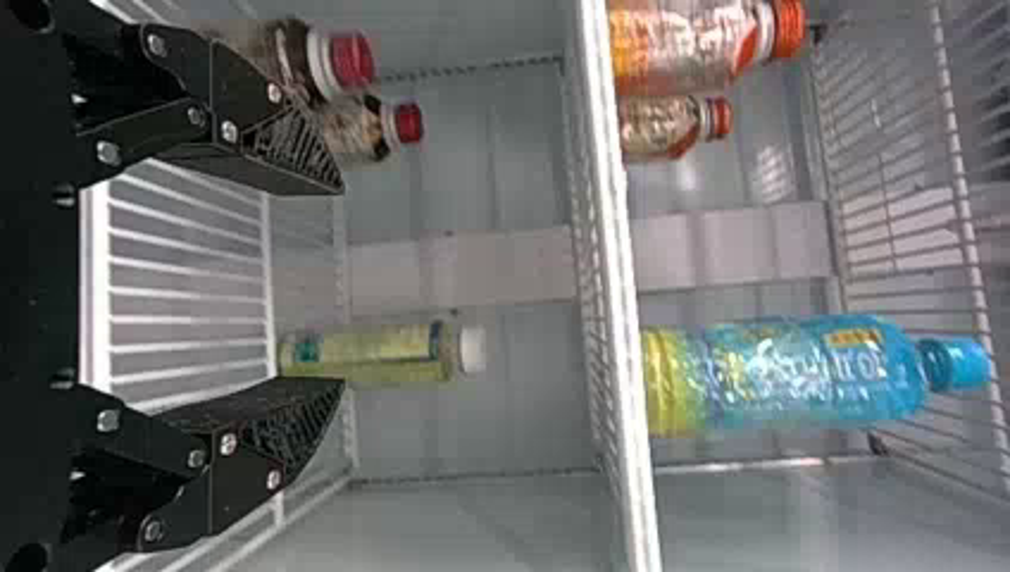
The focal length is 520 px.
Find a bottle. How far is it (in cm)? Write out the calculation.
Pixel: (837, 372)
Endpoints: (814, 320), (820, 427)
Size in pixels = √((820 - 814)² + (427 - 320)²) = 107 px
Actual size ≈ 6.1 cm
Depth = focal length × actual size / size in pixels = 520 × 6.1 / 107 = 29.6 cm
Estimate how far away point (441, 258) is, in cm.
60.6
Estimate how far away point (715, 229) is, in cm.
57.5
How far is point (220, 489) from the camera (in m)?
0.118
